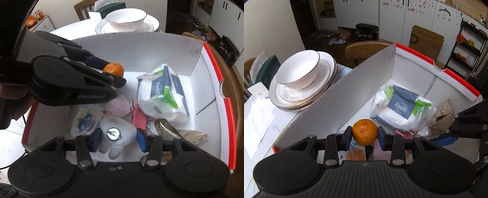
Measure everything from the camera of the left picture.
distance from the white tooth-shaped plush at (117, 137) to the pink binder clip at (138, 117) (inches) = 2.5
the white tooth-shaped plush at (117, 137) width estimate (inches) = 1.5
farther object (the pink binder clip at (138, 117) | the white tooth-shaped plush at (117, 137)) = pink binder clip
